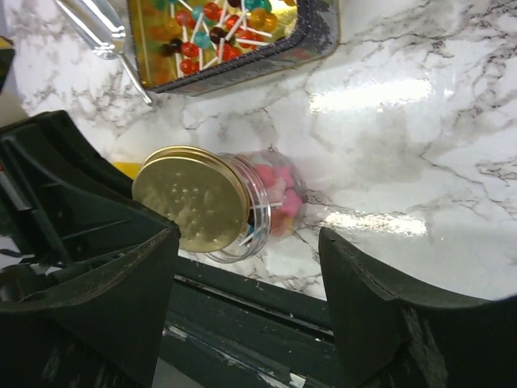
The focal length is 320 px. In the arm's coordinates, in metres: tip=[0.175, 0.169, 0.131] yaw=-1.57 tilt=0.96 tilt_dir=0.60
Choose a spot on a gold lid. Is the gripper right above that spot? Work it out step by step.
Gold lid: pixel (182, 182)
Where the gripper would land: (349, 205)
Error right in the image ≈ -0.077 m
Error up in the image ≈ 0.021 m
Image right, in the arm's axes = (cos(yaw), sin(yaw)) = (cos(-1.57), sin(-1.57)) = (0.001, -1.000)
Image up, in the arm's axes = (-sin(yaw), cos(yaw)) = (1.000, 0.001)
Move = error right · image right + error up · image up = -0.077 · (0.001, -1.000) + 0.021 · (1.000, 0.001) = (0.021, 0.077) m
Goal = tip + move = (0.175, 0.169) + (0.021, 0.077) = (0.196, 0.246) m
Length of the move = √(0.021² + 0.077²) = 0.080 m
Lined up (within 0.02 m)? 0.080 ≥ 0.02, so no
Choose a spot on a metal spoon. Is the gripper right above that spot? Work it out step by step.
Metal spoon: pixel (94, 18)
Where the gripper would land: (349, 205)
Error right in the image ≈ -0.269 m
Error up in the image ≈ 0.188 m
Image right, in the arm's axes = (cos(yaw), sin(yaw)) = (cos(-1.57), sin(-1.57)) = (0.001, -1.000)
Image up, in the arm's axes = (-sin(yaw), cos(yaw)) = (1.000, 0.001)
Move = error right · image right + error up · image up = -0.269 · (0.001, -1.000) + 0.188 · (1.000, 0.001) = (0.188, 0.269) m
Goal = tip + move = (0.175, 0.169) + (0.188, 0.269) = (0.363, 0.438) m
Length of the move = √(0.188² + 0.269²) = 0.328 m
Lined up (within 0.02 m)? 0.328 ≥ 0.02, so no
